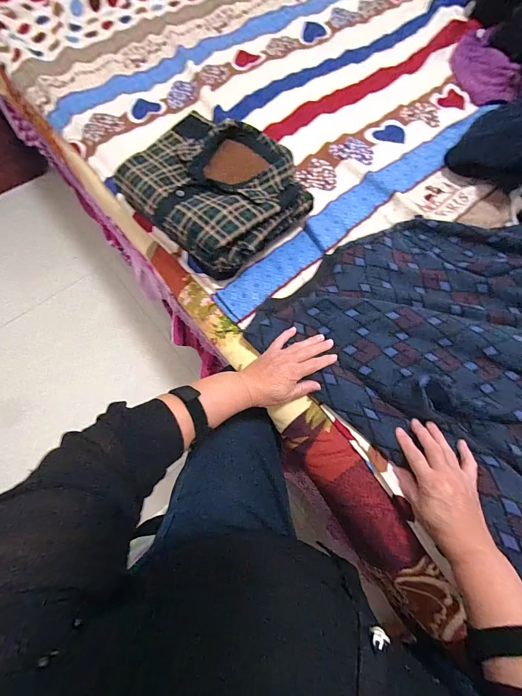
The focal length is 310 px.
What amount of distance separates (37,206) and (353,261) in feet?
5.160

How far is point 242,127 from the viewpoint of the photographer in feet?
1.922

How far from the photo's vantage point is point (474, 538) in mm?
347

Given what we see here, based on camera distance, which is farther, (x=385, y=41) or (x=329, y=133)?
(x=385, y=41)

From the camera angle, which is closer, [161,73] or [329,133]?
[329,133]

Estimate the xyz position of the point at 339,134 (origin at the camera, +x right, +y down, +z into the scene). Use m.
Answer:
(0.181, -0.490, 0.708)

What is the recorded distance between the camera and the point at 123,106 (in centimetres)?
74.9

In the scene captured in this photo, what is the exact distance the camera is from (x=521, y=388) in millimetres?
449

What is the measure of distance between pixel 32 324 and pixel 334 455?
118.0cm

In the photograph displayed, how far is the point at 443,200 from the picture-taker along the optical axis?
63.8 centimetres

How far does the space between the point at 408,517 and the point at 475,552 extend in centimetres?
8.6

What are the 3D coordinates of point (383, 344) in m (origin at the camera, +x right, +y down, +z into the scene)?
(0.189, -0.006, 0.476)

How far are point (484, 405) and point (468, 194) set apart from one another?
462 millimetres

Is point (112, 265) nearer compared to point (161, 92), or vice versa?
point (161, 92)

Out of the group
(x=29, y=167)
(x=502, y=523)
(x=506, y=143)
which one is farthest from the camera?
(x=29, y=167)

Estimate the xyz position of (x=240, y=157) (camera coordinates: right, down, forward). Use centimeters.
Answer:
(-3.8, -35.7, 57.9)

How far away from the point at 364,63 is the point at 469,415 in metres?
0.945

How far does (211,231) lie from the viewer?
484mm

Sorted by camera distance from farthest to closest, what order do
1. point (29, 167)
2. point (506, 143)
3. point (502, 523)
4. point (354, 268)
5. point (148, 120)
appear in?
point (29, 167) > point (148, 120) > point (506, 143) > point (354, 268) > point (502, 523)

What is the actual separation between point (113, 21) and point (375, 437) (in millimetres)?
1344

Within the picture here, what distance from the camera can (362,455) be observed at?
1.479ft

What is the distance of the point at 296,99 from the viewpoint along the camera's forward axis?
0.764 meters

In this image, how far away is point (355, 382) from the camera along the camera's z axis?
0.462 metres
